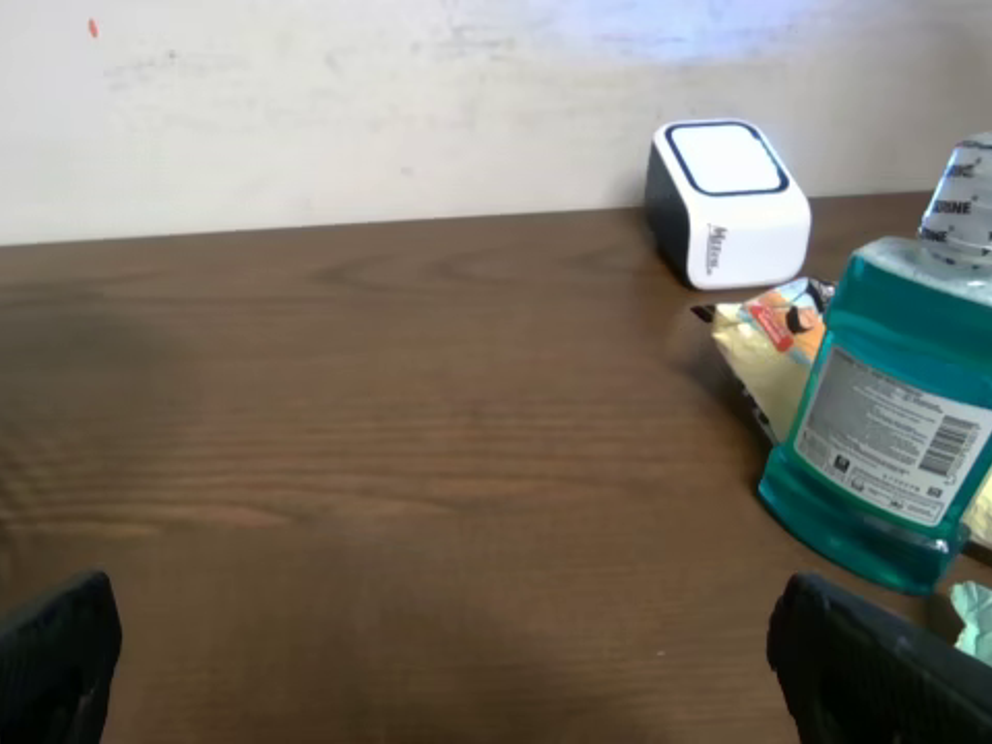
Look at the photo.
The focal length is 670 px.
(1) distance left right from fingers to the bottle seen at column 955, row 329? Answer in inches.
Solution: right: 6.8
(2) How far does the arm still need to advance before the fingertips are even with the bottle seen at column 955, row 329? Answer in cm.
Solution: 13.4
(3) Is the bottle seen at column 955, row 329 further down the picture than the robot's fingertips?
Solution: no
